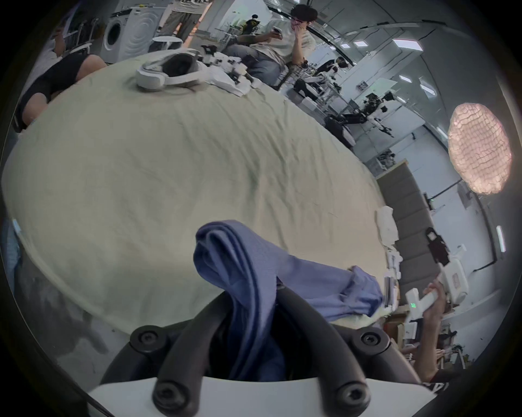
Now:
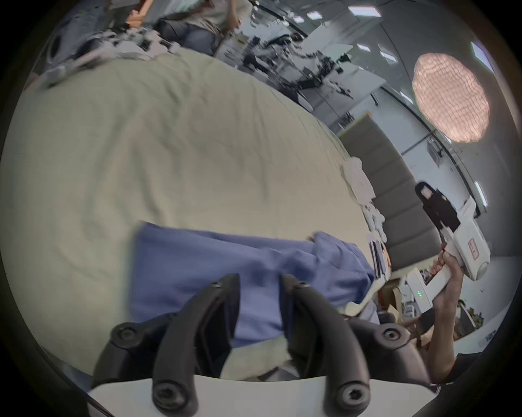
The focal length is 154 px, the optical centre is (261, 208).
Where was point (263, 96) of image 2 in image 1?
[325, 145]
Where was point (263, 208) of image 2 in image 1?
[330, 247]
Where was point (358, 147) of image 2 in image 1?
[392, 193]
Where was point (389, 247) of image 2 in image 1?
[401, 284]
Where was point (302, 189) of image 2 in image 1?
[349, 234]
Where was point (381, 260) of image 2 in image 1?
[392, 293]
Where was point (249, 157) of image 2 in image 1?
[324, 211]
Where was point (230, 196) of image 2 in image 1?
[316, 239]
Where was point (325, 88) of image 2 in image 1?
[369, 124]
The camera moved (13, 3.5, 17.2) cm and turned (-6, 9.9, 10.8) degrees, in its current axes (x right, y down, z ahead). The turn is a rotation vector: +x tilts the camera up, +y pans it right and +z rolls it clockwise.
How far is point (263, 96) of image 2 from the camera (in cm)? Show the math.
Match in image 1: (325, 145)
Lens distortion: too large to triangulate
Depth by eye ≈ 56.0 cm
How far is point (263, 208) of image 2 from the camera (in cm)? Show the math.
Match in image 1: (330, 247)
Lens distortion: too large to triangulate
Depth by eye ≈ 25.9 cm
